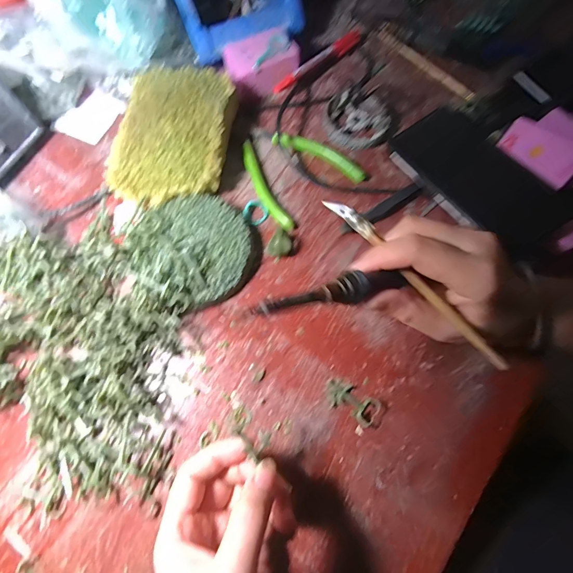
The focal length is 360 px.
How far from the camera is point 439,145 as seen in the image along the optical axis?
1.284ft

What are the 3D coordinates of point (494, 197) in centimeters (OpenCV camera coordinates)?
(21.6, -9.2, 37.0)

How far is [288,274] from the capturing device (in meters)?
0.321

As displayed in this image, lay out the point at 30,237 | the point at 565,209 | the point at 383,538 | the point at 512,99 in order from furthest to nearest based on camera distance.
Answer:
the point at 512,99, the point at 565,209, the point at 30,237, the point at 383,538

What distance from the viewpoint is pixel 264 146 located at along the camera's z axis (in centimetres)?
37.0

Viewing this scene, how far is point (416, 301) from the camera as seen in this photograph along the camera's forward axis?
23.5cm

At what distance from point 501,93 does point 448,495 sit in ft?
1.248

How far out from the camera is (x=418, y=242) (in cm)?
21.5

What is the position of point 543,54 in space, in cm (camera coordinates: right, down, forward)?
(33.0, -29.8, 45.9)

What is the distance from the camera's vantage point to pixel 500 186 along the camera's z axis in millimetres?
360

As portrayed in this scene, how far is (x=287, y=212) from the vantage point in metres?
0.342

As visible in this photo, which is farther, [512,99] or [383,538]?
[512,99]

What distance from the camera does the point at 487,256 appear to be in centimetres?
21.4

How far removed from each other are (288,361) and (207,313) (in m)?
0.081

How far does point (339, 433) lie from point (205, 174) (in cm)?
24.8

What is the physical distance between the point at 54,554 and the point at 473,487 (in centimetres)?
30.2

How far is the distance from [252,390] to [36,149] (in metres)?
0.335

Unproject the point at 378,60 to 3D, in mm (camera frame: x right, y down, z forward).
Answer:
(106, -261, 412)

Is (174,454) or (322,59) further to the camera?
(322,59)

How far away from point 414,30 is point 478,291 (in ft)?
1.165

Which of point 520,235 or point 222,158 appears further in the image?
point 520,235

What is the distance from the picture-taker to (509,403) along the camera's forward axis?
288 mm

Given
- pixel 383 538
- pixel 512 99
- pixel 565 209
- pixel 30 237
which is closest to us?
pixel 383 538
